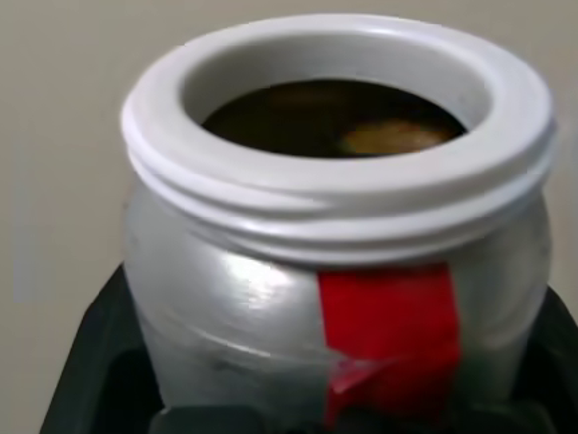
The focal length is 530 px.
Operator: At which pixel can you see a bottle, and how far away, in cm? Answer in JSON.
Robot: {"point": [337, 223], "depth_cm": 6}
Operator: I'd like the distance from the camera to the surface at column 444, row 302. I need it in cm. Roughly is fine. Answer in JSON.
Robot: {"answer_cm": 7}
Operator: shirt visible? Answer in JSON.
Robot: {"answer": false}
